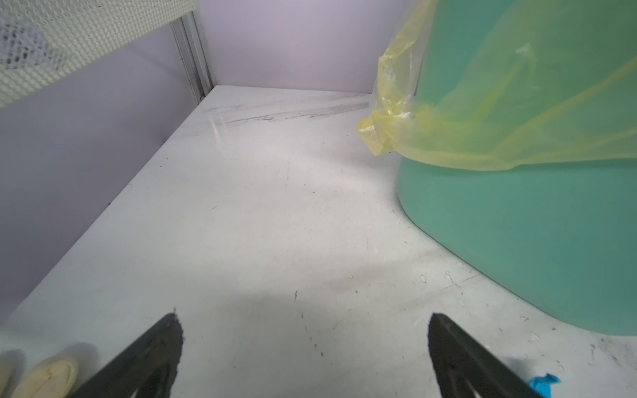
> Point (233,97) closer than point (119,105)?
no
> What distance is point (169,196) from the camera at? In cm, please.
around 25.0 cm
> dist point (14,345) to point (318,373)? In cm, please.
around 20.6 cm
